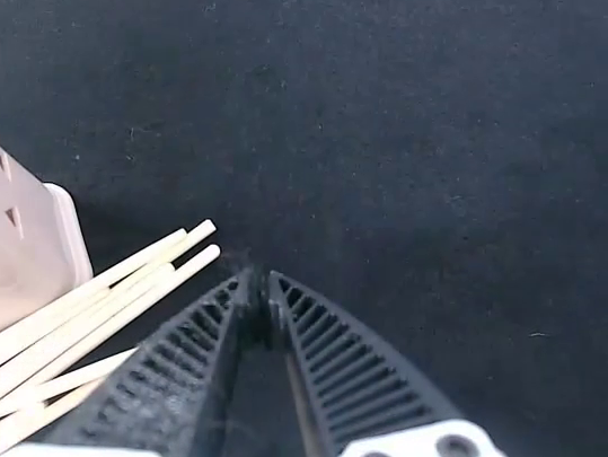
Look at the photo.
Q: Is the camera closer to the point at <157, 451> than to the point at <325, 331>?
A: yep
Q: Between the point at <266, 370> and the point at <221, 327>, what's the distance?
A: 8.4 centimeters
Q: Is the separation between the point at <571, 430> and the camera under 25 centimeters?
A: yep
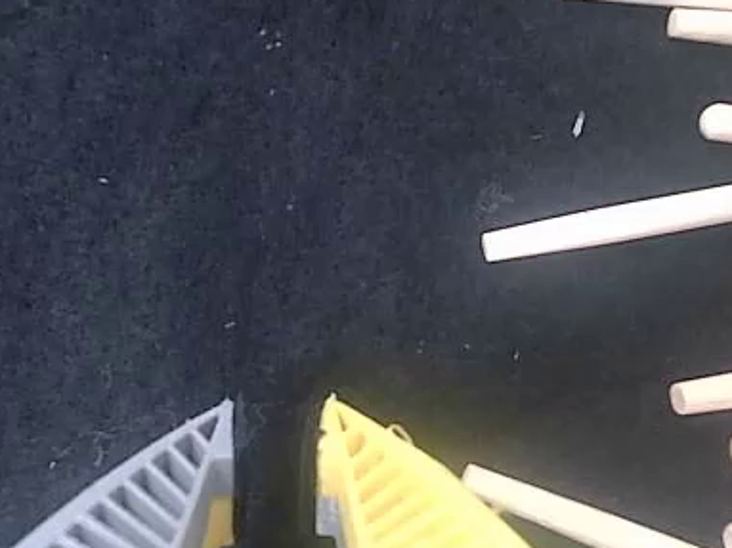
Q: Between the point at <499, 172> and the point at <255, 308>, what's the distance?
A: 4.4 centimeters
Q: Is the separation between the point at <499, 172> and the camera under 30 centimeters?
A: yep
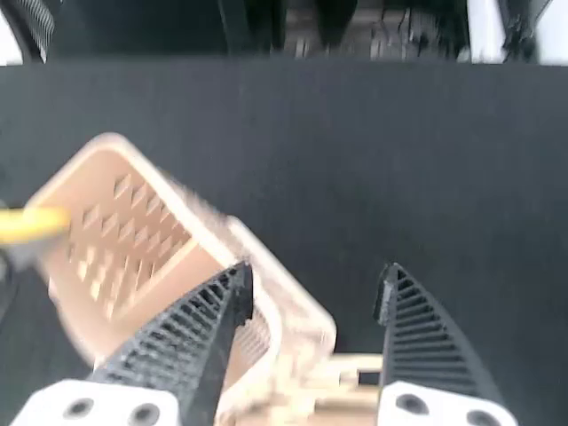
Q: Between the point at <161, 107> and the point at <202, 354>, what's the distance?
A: 35.2 centimeters
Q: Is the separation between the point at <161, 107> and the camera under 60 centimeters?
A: yep
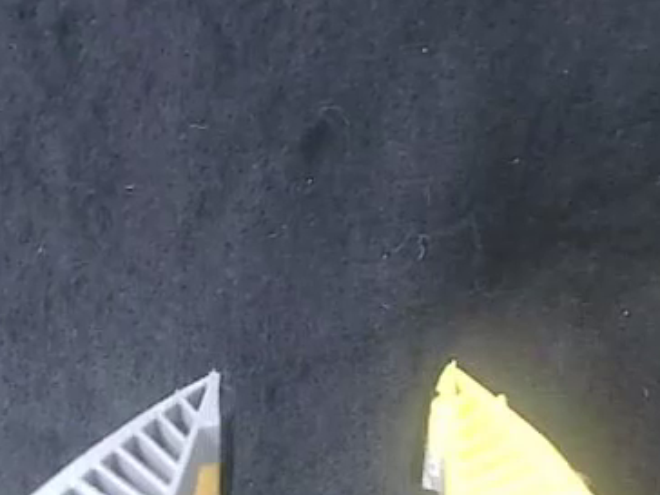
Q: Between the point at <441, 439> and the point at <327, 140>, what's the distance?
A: 8.2 centimeters
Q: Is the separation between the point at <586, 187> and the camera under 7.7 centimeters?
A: nope
